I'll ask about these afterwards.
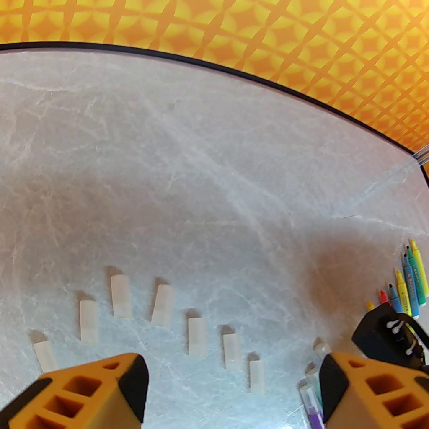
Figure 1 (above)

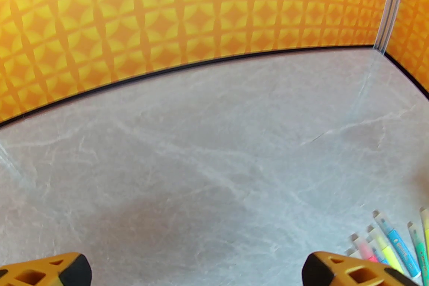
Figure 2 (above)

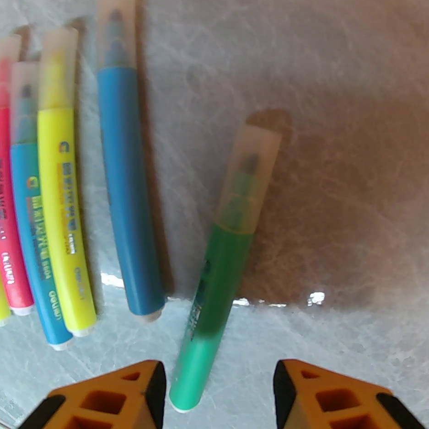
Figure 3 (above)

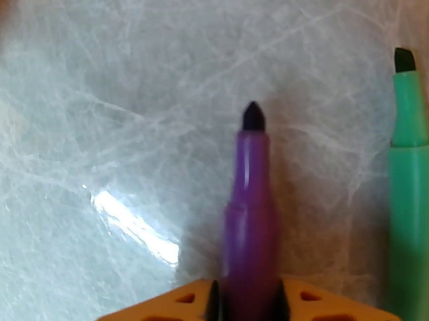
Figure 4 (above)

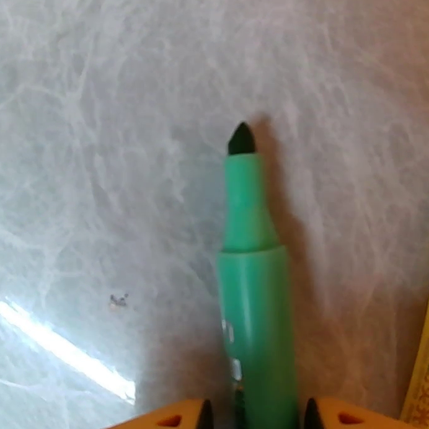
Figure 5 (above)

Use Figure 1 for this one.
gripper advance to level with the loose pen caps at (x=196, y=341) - 10.2 cm.
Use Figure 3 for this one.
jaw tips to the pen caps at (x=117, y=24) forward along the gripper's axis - 6.9 cm.
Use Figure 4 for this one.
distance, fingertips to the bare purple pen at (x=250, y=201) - 3.0 cm.
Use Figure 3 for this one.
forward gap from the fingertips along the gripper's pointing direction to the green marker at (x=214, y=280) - 2.9 cm.
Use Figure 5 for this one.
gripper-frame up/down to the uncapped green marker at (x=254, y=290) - 2.9 cm up.
